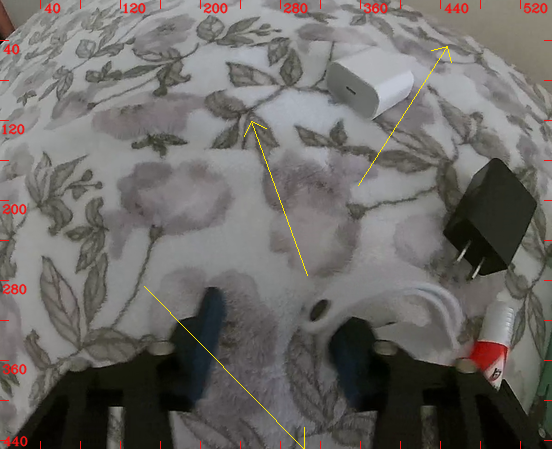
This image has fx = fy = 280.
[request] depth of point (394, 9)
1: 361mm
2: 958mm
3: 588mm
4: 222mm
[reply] 4
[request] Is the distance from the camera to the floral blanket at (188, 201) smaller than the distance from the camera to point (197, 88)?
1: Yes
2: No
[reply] 1
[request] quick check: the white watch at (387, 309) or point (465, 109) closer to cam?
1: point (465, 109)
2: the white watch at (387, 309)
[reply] 2
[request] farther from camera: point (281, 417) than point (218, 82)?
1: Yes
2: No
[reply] 2
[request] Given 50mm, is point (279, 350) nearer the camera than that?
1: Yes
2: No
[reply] 2
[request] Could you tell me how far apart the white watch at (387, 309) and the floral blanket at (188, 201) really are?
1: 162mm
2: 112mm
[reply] 2
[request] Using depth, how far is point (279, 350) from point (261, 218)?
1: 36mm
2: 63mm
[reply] 2
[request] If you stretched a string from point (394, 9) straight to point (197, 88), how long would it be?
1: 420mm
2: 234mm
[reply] 2
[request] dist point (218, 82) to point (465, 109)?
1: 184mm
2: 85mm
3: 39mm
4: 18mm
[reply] 1
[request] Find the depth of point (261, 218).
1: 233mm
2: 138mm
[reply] 2
